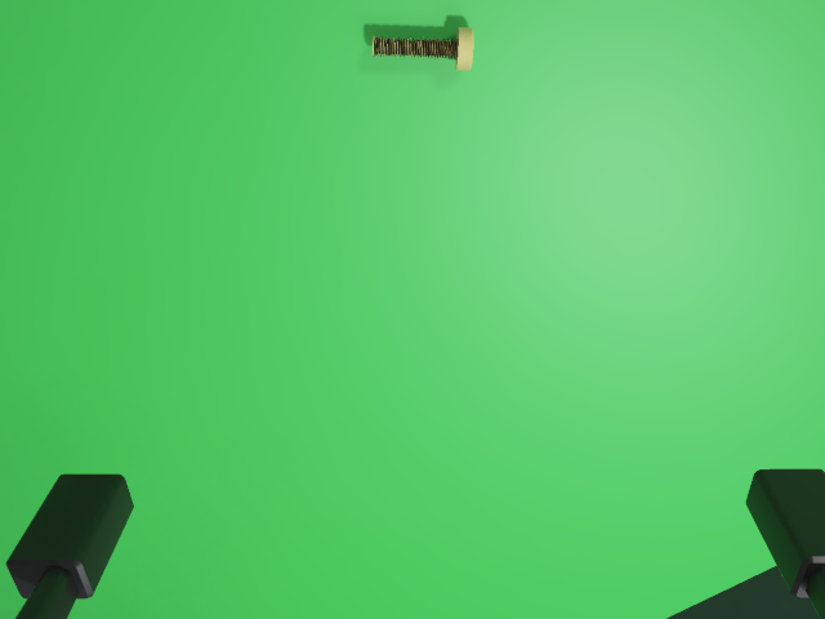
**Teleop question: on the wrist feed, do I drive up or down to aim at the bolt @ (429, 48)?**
Up.

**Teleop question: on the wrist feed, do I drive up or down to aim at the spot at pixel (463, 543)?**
Down.

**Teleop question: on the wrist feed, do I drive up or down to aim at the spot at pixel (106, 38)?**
Up.

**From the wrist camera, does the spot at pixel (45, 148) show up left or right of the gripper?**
Left.

